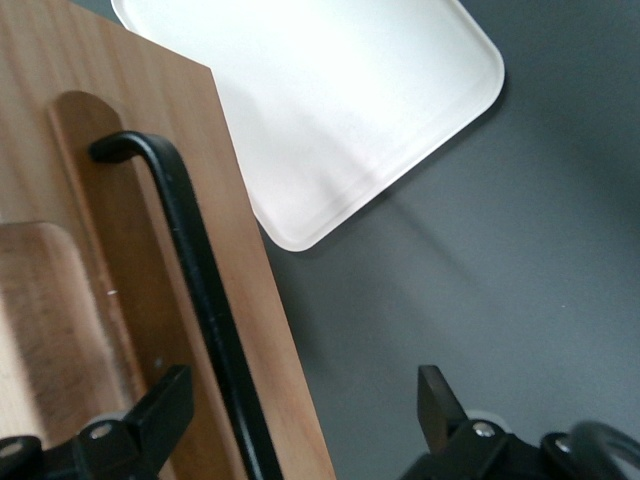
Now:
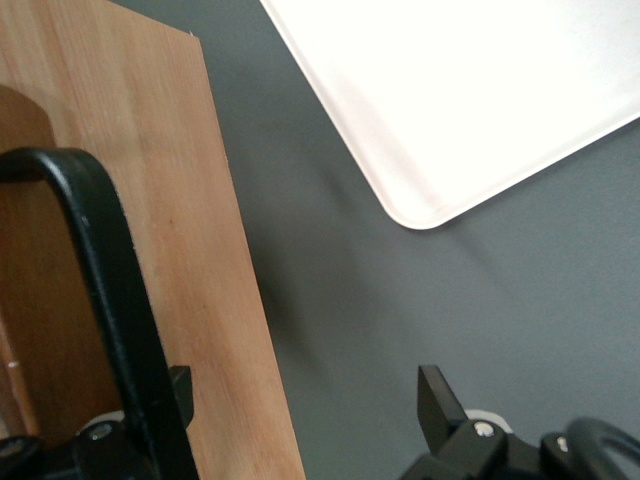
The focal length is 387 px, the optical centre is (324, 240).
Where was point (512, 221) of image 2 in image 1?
[366, 238]
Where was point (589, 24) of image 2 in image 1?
[392, 89]
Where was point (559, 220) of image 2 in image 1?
[398, 234]
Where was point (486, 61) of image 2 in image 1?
[329, 118]
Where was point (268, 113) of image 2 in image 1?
hidden
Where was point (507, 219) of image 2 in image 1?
[362, 237]
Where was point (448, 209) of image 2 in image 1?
[318, 233]
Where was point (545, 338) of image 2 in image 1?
[405, 331]
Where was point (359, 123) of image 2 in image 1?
[245, 171]
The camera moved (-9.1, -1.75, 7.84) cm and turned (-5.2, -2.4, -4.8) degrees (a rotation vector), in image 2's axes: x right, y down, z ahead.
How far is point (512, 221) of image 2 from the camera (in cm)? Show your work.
In image 1: (366, 238)
Lens distortion: small
With the camera's turn undone = (366, 238) rotated by (5.2, 2.4, 4.8) degrees = (384, 207)
Disparity in x = 384 − 512 = -128 px
Pixels from centre = 384 − 324 = 60 px
Depth = (focal length × move right − pixels from centre × move ahead) ÷ disparity = (387 × (-9.1) − 60 × 7.84) ÷ (-128) = (-3521.7 − 470.4) ÷ (-128) = -3992.1 ÷ (-128) = 31.2 cm
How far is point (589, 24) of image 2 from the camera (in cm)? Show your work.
In image 1: (392, 89)
Lens distortion: small
With the camera's turn undone = (392, 89) rotated by (5.2, 2.4, 4.8) degrees = (427, 53)
Disparity in x = 427 − 589 = -162 px
Pixels from centre = 427 − 324 = 103 px
Depth = (focal length × move right − pixels from centre × move ahead) ÷ disparity = (387 × (-9.1) − 103 × 7.84) ÷ (-162) = (-3521.7 − 807.52) ÷ (-162) = -4329.22 ÷ (-162) = 26.7 cm
